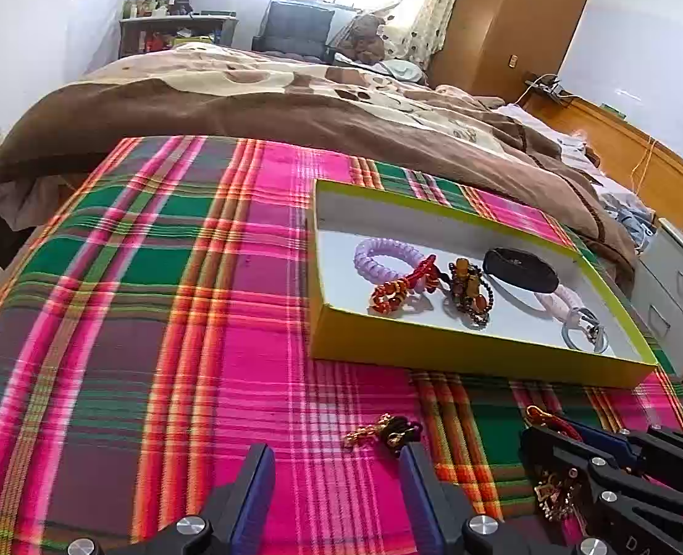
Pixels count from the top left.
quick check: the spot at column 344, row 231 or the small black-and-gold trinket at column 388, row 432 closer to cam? the small black-and-gold trinket at column 388, row 432
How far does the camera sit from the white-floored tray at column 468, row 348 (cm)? 18.8 cm
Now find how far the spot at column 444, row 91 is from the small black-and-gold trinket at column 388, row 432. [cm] 180.9 cm
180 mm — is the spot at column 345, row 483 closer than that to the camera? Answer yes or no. yes
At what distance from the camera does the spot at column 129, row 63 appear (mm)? 805 mm
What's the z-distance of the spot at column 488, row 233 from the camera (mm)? 322 mm
